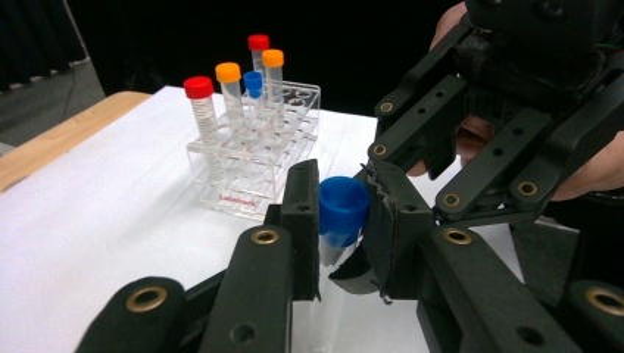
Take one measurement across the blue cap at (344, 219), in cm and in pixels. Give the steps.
True size ~ 2.2 cm
Edge pixels: (344, 177), (344, 246)
Apparent size = 246 - 177 = 69 px
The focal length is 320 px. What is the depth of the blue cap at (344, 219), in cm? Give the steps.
Distance = focal length * true size / apparent size = 320 * 2.2 / 69 = 10.2 cm
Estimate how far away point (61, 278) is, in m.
0.25
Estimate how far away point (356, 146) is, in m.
0.41
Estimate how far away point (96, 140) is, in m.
0.40
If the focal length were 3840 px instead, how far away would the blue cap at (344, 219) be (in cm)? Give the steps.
Distance = focal length * true size / apparent size = 3840 * 2.2 / 69 = 122.4 cm
